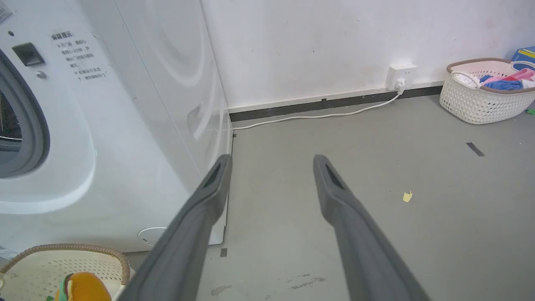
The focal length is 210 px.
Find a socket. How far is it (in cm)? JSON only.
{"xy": [400, 70], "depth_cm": 76.6}
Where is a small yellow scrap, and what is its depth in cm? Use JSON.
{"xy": [407, 195], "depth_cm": 55.9}
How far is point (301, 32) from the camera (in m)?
0.678
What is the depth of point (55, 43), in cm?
17.9
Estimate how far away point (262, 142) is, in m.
0.787
